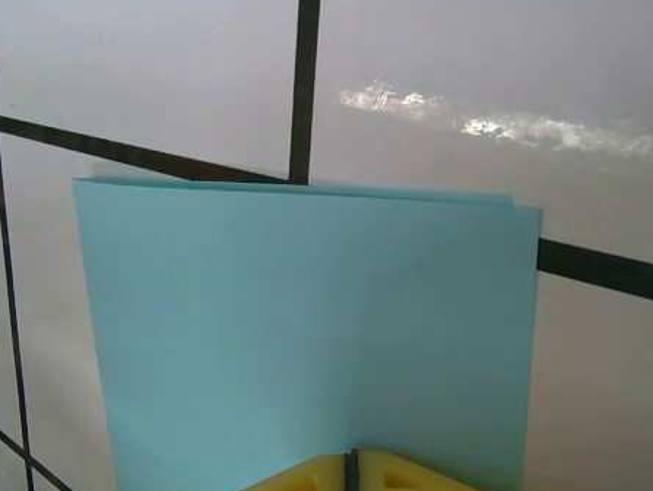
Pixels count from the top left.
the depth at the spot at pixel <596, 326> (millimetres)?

67

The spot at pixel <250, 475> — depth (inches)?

4.4

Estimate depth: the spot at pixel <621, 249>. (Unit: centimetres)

6.4

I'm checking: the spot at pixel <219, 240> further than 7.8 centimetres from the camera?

yes

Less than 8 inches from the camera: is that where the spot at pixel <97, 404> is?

yes

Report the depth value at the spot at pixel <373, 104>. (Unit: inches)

3.1

